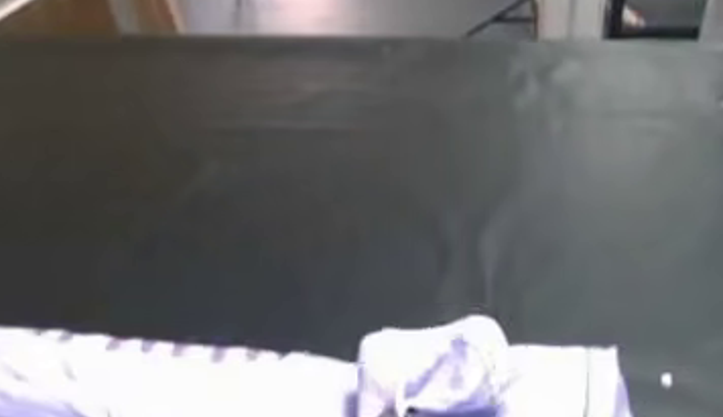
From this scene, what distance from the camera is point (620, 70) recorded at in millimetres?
562

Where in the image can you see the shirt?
(437, 375)

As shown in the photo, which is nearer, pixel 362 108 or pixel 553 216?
pixel 553 216

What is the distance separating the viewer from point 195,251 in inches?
17.02

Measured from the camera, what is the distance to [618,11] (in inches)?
88.90

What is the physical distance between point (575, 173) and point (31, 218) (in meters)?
0.39

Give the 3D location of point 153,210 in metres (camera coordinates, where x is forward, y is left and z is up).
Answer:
(0.475, 0.147, -0.002)

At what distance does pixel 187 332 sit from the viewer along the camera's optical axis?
37.6cm

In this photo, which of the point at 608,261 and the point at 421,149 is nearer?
the point at 608,261

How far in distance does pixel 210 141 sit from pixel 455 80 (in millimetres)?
212

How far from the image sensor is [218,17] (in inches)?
123.11

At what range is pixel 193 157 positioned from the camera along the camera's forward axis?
20.62 inches

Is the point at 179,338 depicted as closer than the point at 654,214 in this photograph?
Yes

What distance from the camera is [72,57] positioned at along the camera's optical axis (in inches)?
27.64

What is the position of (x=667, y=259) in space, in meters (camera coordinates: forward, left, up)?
(0.382, -0.176, -0.029)

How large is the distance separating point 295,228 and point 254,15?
283.5 centimetres

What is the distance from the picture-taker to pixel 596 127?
1.638 feet

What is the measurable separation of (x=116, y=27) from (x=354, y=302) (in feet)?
3.87
